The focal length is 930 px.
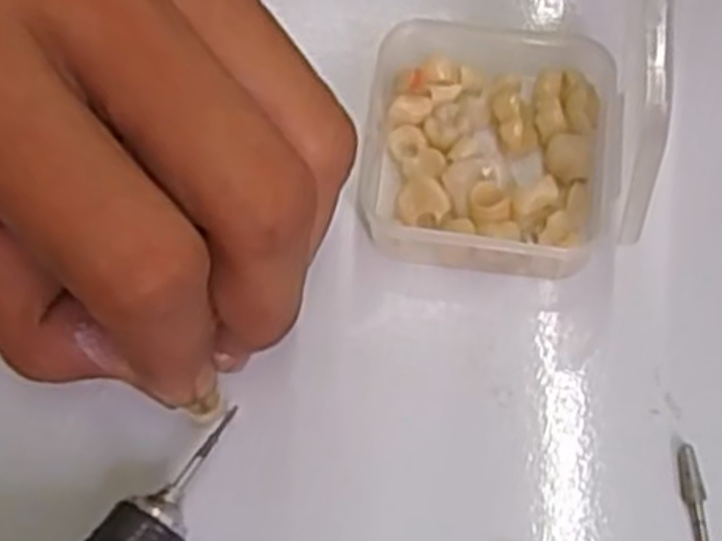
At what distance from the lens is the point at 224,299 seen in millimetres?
181

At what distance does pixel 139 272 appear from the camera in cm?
15.6

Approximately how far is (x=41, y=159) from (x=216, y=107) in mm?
29

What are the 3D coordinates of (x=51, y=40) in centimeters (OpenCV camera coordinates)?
(-4.7, -3.5, 16.0)

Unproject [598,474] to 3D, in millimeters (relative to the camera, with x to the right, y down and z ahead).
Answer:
(53, 46, 201)

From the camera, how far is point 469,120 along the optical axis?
0.226m

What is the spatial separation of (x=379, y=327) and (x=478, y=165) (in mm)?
44

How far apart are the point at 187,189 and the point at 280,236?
1.7 cm

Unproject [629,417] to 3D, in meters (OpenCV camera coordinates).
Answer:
(0.061, 0.033, 0.202)

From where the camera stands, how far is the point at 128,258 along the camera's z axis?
15.6 cm

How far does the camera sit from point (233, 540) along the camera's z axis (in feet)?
0.651

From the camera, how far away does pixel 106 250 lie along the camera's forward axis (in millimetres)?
155

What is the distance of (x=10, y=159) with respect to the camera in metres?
0.154

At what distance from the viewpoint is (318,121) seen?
0.185 metres

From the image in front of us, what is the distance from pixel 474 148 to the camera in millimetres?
222
